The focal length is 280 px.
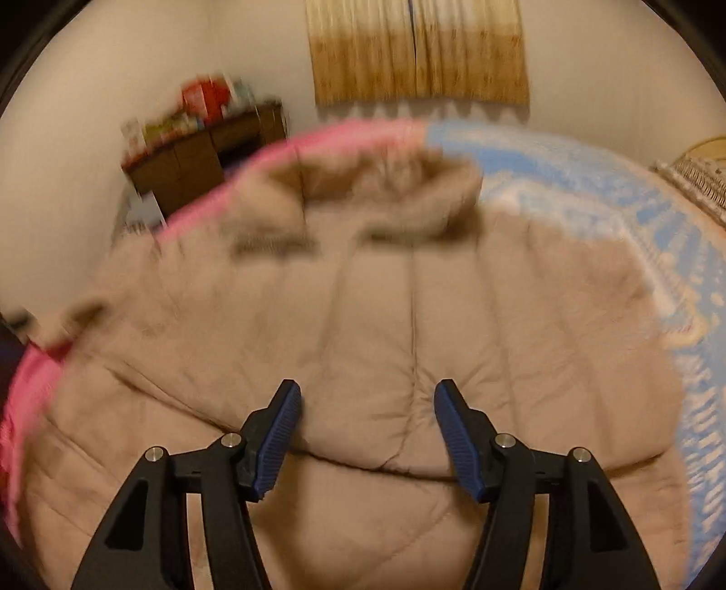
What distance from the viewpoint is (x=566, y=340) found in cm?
13.0

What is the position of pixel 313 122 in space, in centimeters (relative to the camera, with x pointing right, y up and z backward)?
(-39.9, 141.7, -173.0)

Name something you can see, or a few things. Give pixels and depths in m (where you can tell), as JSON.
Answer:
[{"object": "curtain", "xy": [418, 50]}, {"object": "large beige padded jacket", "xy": [386, 327], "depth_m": 0.159}, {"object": "blue patterned cover", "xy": [613, 182]}]

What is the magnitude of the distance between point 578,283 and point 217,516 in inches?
8.70

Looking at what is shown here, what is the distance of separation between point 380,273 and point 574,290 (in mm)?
140

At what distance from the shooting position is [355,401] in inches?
4.91

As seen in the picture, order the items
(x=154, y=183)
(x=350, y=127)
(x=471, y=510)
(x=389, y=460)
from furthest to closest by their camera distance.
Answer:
(x=154, y=183), (x=350, y=127), (x=389, y=460), (x=471, y=510)

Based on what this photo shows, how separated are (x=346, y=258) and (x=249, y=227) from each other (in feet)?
0.332

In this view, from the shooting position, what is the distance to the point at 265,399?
5.15 inches

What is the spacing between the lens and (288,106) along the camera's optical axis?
1.654 m

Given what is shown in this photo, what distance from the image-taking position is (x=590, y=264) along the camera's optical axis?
156 millimetres

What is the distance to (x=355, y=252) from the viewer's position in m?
0.220

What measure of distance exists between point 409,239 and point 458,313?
9.0 cm

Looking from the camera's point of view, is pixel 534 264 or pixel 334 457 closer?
pixel 334 457

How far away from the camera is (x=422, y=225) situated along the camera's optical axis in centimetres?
21.5

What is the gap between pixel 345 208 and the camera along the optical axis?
294 millimetres

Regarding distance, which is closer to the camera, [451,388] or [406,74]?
[451,388]

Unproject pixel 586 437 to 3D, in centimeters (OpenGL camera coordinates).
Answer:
(10.3, -6.0, -8.9)
